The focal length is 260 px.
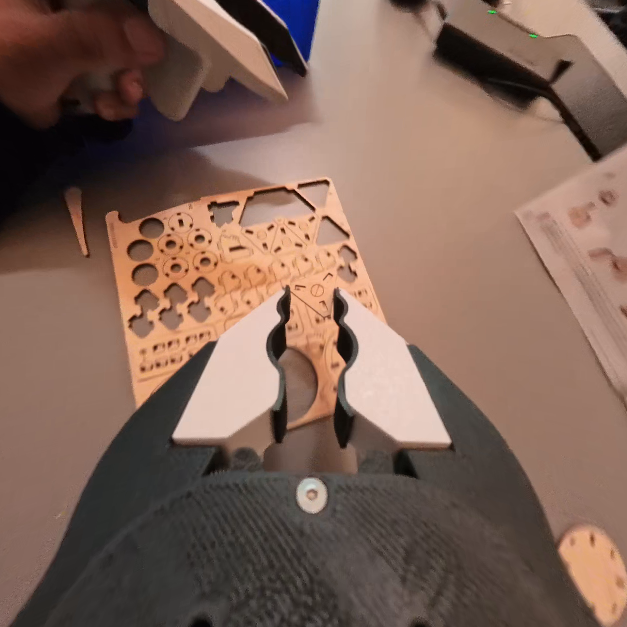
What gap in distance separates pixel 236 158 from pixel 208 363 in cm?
21.2

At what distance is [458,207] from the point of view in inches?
9.76

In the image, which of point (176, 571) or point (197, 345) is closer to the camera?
point (176, 571)

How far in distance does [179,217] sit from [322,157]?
5.40 inches

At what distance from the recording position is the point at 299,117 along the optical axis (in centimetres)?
25.1

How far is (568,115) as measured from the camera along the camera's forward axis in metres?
0.306

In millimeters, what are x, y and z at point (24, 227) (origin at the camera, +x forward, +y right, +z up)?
(190, -209, 63)

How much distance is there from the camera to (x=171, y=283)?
19.3 cm

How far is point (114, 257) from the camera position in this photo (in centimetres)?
19.1

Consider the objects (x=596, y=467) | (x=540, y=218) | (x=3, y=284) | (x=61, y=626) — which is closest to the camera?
(x=61, y=626)

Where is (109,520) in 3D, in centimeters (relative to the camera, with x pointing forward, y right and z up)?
(5.0, -3.9, -3.9)

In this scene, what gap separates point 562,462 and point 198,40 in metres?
0.344

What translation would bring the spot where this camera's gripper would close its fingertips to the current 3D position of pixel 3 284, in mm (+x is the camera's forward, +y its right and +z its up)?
(26, -211, 5)

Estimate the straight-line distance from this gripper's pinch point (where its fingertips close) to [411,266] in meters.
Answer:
0.113

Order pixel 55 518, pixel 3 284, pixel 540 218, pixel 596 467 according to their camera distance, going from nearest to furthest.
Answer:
pixel 55 518
pixel 3 284
pixel 596 467
pixel 540 218

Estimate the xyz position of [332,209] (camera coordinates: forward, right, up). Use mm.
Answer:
(228, 17, 90)

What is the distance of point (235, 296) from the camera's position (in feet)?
0.645

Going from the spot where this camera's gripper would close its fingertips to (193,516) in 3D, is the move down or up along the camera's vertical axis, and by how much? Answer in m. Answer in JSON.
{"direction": "down", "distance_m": 0.051}

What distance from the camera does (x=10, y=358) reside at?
168 mm

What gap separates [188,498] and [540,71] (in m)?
0.453

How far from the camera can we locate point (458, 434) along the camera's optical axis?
65 mm

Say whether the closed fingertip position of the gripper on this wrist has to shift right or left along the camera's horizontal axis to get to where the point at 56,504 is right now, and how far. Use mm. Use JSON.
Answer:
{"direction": "left", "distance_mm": 149}

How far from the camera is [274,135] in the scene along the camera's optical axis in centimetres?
24.2

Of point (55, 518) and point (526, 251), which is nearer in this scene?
point (55, 518)

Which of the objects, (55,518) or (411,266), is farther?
(411,266)

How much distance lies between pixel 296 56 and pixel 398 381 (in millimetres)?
207

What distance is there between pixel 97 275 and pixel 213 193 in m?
0.106
